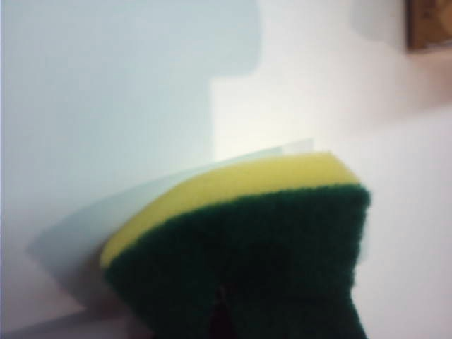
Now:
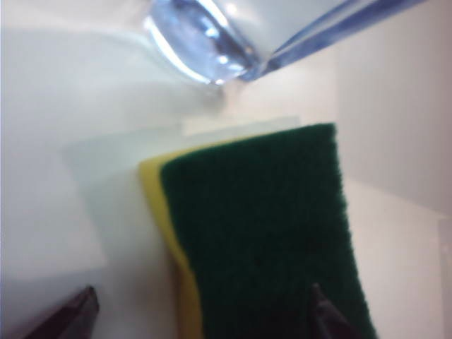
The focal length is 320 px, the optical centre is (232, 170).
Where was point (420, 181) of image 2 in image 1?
out of view
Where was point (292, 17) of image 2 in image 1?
out of view
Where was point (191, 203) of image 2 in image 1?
moved
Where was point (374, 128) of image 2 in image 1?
out of view
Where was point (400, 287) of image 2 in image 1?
out of view
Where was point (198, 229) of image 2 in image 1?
moved
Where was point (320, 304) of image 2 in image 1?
on the gripper
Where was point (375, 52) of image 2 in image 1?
out of view
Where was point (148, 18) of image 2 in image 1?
out of view
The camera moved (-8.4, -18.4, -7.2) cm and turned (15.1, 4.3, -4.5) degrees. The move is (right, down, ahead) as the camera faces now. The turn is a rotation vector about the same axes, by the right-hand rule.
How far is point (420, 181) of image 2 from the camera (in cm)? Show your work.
Match in image 1: out of view, so can't triangulate
Depth: about 19.4 cm
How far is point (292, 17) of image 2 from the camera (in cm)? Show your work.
Match in image 1: out of view, so can't triangulate
Depth: about 14.7 cm
